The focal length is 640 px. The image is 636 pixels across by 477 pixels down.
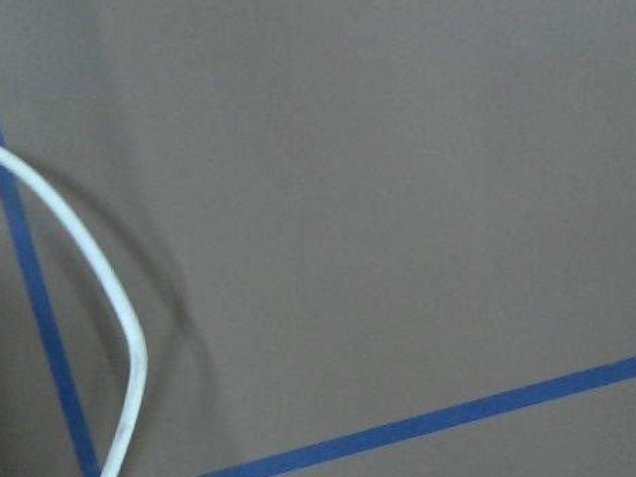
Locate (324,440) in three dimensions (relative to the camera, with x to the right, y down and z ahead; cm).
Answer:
(0.3, 10.3, 32.0)

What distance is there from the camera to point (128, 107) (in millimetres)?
335

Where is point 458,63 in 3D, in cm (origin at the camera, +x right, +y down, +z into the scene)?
(7.1, -8.9, 32.6)

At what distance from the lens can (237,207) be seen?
12.93 inches

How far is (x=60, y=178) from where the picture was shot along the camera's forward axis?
1.098 ft

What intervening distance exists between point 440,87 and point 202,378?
0.192m

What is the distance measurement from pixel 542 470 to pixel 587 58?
0.210 meters

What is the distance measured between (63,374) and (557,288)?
25.6 centimetres

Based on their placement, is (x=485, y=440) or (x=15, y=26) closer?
(x=485, y=440)

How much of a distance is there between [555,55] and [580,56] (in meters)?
0.012

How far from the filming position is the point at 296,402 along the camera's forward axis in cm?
32.2

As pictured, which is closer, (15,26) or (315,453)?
(315,453)

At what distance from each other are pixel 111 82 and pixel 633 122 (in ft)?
0.876

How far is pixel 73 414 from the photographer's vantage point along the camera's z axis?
329mm

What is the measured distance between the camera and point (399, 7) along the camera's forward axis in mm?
329

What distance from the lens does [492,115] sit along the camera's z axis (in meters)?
0.323

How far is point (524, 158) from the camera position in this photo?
0.321 m

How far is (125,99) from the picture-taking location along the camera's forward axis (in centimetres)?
33.5

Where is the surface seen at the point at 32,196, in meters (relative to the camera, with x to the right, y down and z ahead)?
(-0.148, -0.021, 0.335)

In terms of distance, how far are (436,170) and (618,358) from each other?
5.19 inches
